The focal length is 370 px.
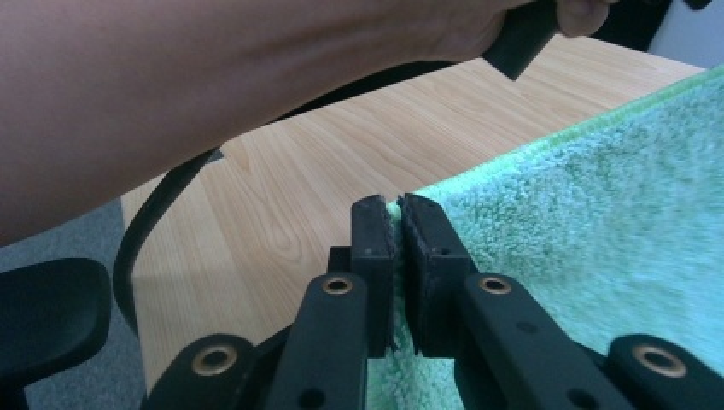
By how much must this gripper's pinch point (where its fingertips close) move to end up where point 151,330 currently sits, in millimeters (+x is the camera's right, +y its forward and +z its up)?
(-130, 99, -66)

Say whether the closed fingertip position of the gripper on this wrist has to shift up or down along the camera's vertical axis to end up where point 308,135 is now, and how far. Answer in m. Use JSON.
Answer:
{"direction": "up", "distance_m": 0.073}

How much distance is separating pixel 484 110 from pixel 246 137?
240mm

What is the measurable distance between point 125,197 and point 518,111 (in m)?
0.370

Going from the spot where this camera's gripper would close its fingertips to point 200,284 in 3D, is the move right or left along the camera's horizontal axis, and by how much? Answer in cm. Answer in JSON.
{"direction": "left", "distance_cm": 11.1}

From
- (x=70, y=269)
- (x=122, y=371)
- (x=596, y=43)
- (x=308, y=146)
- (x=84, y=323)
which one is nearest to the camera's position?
(x=84, y=323)

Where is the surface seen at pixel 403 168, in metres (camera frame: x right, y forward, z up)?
(0.036, 0.311, 0.030)

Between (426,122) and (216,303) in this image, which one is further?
(426,122)

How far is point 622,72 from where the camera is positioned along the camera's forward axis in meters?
0.422

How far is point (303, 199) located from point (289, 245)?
48 mm

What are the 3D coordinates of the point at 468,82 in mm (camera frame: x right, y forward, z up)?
(123, 426, 140)

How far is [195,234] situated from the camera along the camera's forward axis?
0.879 ft

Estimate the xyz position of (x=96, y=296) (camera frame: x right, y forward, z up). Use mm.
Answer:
(-180, 251, -63)

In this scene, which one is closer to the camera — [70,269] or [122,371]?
[70,269]

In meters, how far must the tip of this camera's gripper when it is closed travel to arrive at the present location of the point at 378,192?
0.180

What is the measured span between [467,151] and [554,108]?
0.122 metres

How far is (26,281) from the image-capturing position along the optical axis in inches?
10.22

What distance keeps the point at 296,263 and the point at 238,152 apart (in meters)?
0.153

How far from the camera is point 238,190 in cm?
30.3

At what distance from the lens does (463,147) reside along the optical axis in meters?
0.329

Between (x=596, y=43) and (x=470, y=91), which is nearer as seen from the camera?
(x=470, y=91)

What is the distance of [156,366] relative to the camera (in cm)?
19.6

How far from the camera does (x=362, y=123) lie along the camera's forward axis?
0.370 m

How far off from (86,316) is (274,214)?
13.7cm

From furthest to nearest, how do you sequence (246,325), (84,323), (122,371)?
(122,371) → (84,323) → (246,325)

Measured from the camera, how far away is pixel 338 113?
390mm

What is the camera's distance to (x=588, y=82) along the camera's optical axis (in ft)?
1.341
